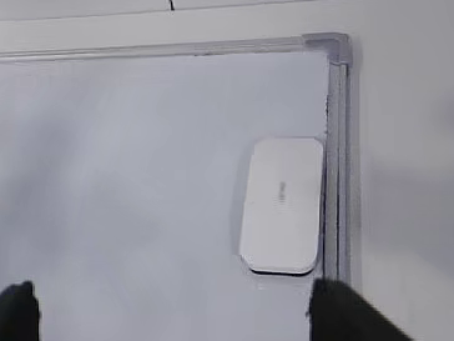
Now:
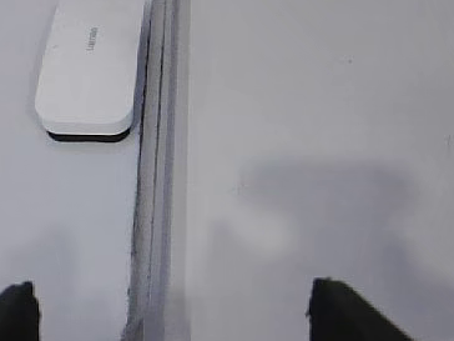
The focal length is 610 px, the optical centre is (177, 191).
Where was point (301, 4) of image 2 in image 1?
out of view
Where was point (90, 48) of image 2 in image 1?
[280, 201]
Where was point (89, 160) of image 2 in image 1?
[282, 292]
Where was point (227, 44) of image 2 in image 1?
[394, 177]
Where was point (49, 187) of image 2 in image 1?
[252, 316]
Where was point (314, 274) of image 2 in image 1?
out of view
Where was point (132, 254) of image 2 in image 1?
out of view
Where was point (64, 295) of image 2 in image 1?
out of view
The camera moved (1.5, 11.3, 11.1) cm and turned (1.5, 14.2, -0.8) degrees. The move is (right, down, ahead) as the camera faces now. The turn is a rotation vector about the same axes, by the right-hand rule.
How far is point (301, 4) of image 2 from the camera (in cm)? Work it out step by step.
Match in image 1: out of view, so can't triangulate
Depth by eye ≈ 47.8 cm
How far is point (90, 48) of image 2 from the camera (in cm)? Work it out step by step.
Match in image 1: (280, 201)
Lens distortion: small
With the camera's turn undone = (280, 201) rotated by (-1.5, -14.2, 0.8) degrees = (128, 217)
Shift in y = 217 - 48 = 169 px
Pixels from centre = 217 - 191 = 26 px
Depth = (focal length * move down - pixels from centre * move ahead) / shift = (610 * 11.3 - 26 * 11.1) / 169 = (6893 - 288.6) / 169 = 6604.4 / 169 = 39.1 cm
